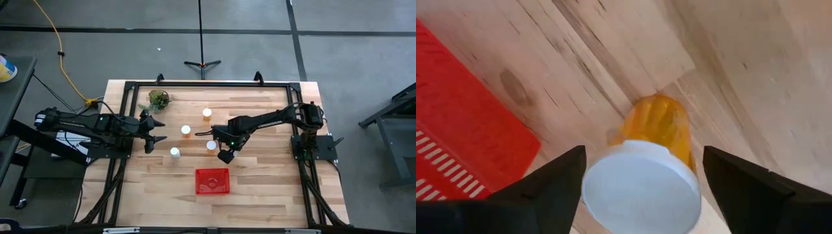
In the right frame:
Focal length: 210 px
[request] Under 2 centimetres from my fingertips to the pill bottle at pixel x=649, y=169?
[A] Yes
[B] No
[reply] B
